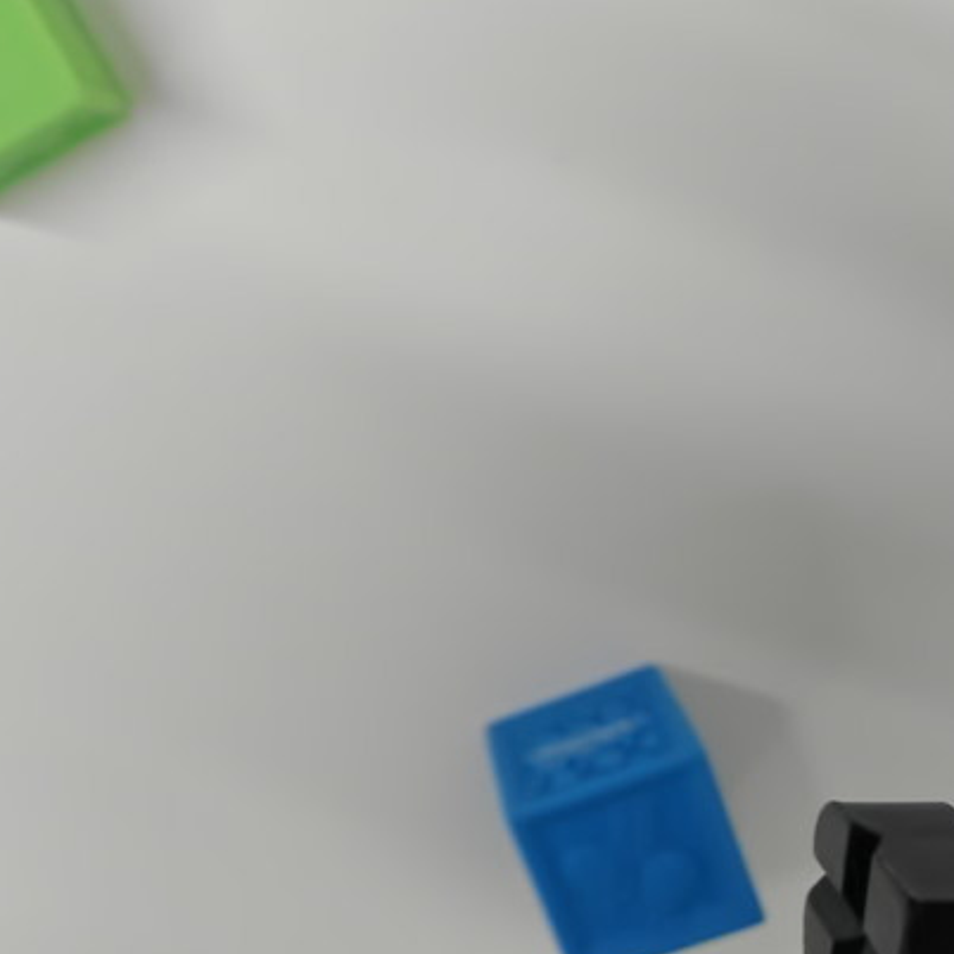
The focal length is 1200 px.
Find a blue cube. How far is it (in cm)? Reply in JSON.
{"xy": [608, 786], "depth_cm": 30.1}
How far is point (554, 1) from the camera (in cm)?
30.0
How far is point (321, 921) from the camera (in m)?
0.373
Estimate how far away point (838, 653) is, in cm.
34.7
